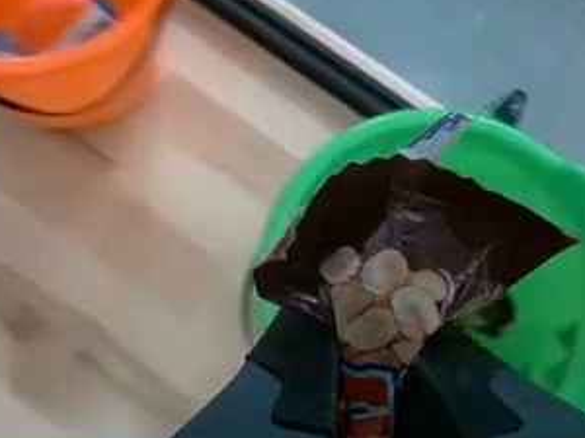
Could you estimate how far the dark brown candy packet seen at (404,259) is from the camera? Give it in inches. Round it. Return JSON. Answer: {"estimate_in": 4}
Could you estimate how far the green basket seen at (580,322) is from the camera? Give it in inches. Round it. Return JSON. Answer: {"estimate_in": 12}
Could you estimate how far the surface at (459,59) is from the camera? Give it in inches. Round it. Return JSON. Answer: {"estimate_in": 56}
